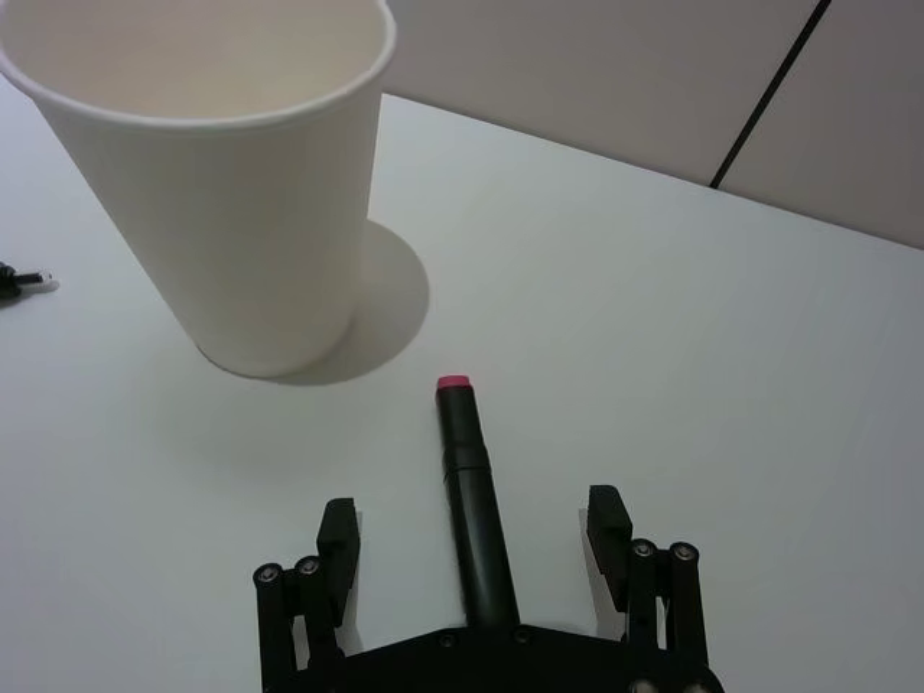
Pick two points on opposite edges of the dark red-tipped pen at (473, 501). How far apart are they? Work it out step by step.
Actual size ≈ 1.5 cm
Opposite edges: (451, 506), (496, 497)
Size in the image = sqrt((496 - 451)^2 + (506 - 497)^2) = 46 px
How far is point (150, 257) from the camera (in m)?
0.16
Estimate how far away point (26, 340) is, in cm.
21.2
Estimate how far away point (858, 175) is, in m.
0.28
